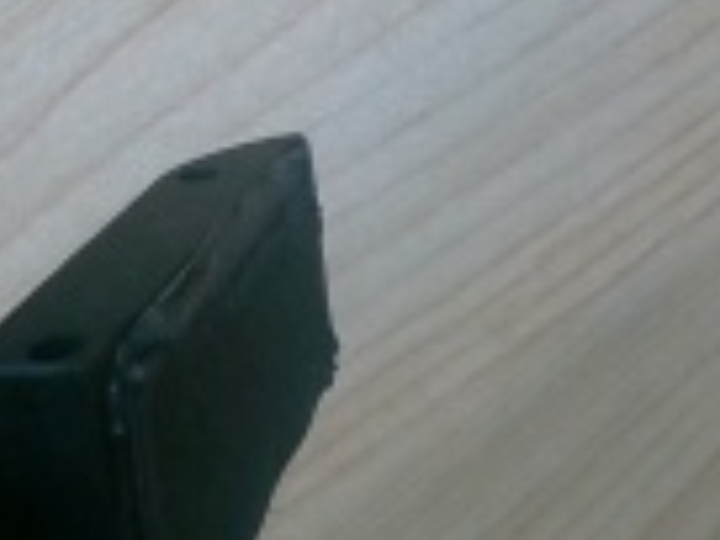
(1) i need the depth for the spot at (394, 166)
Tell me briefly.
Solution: Close to 19.2 centimetres.
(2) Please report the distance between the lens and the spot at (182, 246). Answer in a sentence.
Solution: It's 9.1 centimetres away.
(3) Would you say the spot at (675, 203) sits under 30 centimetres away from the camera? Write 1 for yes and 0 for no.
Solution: 1
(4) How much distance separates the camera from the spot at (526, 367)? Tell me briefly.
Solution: 18.3 centimetres.
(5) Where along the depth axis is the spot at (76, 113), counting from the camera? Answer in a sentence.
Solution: I'd estimate 20.6 centimetres.
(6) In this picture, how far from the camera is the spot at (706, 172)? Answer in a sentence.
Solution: The depth is 18.0 centimetres.
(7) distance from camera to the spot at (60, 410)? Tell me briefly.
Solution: 7.6 centimetres from the camera.
